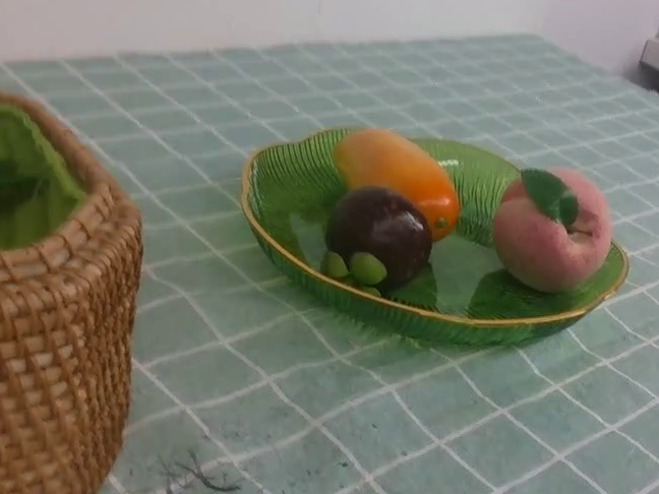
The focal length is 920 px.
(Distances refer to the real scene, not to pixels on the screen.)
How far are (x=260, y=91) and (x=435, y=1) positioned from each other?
1.169ft

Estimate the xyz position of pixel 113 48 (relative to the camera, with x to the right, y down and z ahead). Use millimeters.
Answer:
(-198, -183, 888)

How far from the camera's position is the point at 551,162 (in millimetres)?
880

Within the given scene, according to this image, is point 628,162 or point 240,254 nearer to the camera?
point 240,254

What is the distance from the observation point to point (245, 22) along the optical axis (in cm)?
97.4

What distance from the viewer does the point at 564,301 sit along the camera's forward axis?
58.0cm

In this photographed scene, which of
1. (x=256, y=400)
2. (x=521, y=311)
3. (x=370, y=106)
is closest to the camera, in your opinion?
(x=256, y=400)

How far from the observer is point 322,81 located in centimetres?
94.4

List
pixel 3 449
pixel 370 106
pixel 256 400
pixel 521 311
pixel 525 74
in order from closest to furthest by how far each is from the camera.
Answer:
1. pixel 3 449
2. pixel 256 400
3. pixel 521 311
4. pixel 370 106
5. pixel 525 74

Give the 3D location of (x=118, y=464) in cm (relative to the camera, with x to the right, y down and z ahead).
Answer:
(-9.3, 9.6, 41.4)

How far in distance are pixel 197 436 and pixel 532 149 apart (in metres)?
0.561

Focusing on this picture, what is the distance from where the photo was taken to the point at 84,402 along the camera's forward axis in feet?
1.123

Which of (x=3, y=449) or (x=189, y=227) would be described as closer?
(x=3, y=449)

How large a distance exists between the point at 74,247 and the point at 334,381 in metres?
0.204

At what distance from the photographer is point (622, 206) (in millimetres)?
813

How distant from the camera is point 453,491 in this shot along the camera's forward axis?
436 millimetres

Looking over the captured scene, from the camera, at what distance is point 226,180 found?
27.48 inches

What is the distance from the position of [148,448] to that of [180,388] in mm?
49

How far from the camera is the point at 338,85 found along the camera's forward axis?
3.111 ft

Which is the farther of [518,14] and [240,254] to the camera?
[518,14]

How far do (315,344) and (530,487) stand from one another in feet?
0.488

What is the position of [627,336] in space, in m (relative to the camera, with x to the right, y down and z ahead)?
(0.202, 0.061, 0.604)

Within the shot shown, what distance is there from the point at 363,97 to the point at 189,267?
41.1cm
